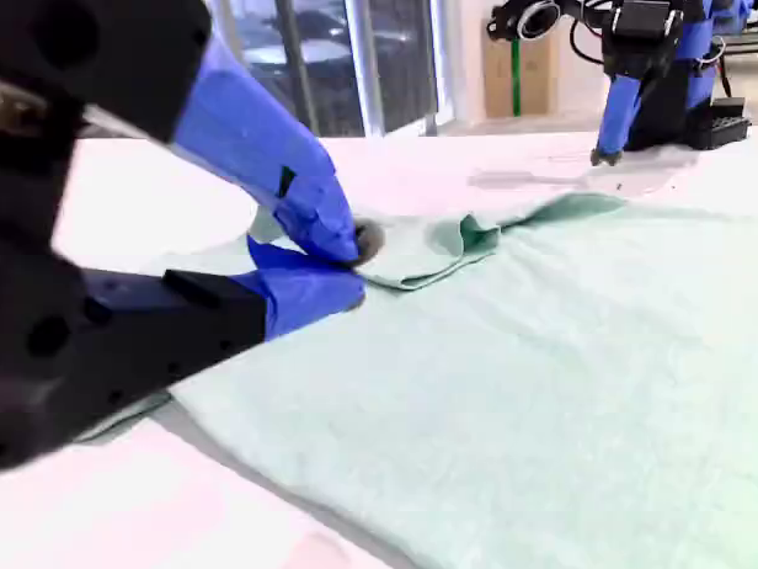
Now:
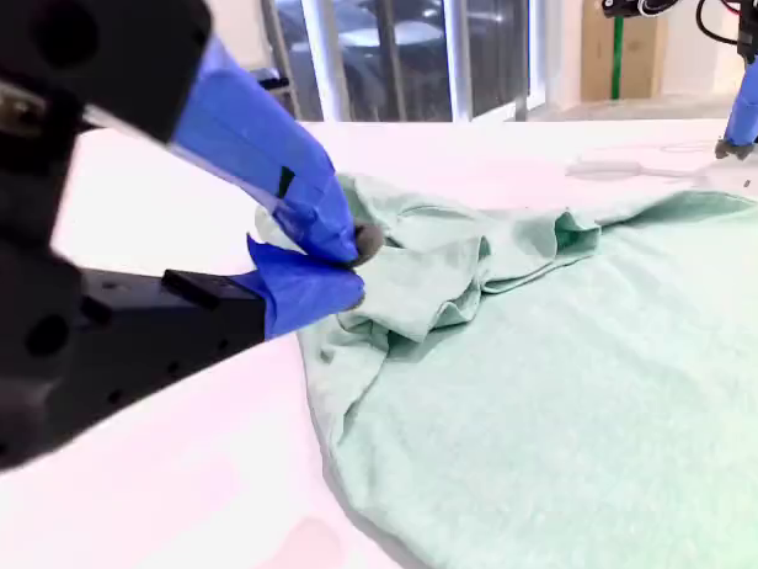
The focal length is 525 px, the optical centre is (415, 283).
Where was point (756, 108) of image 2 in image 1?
[620, 121]
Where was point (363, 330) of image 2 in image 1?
hidden
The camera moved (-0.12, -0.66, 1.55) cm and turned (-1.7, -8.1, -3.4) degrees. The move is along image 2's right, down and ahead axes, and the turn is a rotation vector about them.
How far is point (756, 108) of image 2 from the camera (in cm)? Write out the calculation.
Match in image 1: (620, 121)
Lens distortion: too large to triangulate
Depth by eye ~ 22.3 cm
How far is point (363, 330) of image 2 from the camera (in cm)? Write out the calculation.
Match in image 1: hidden, so can't triangulate
Depth by eye ~ 16.6 cm
